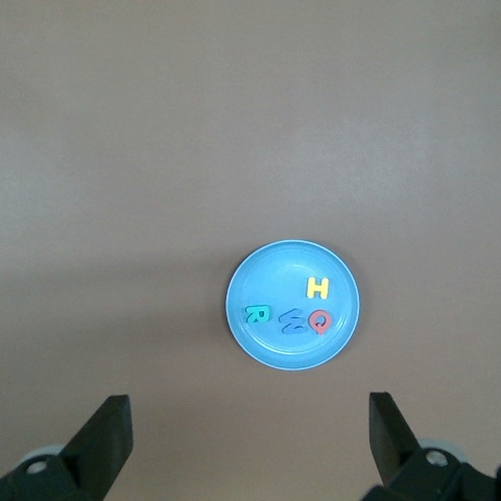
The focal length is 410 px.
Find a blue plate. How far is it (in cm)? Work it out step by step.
Location: (292, 294)
Edges: (246, 258), (338, 351)
Span in the image = √((338 - 246)² + (351 - 258)²) = 131 px
Actual span ≈ 19.6 cm
Distance from the camera = focal length × actual span / span in the image = 410 × 19.6 / 131 = 61.3 cm
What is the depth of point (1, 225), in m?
0.612
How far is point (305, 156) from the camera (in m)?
0.598
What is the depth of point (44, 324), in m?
0.628
